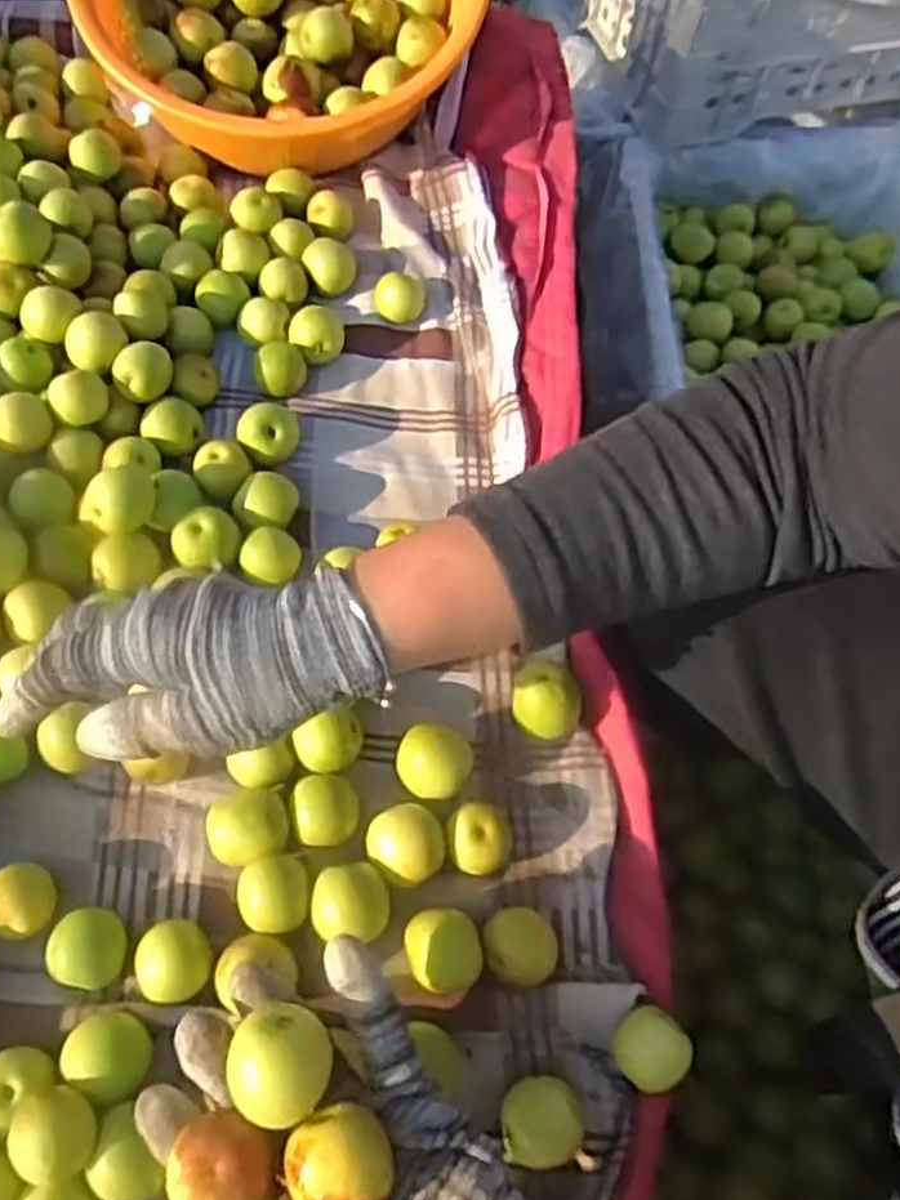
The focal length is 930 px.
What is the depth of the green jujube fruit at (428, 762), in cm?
43.5
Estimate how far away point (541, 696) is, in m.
0.44
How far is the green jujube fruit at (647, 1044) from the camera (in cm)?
38.7
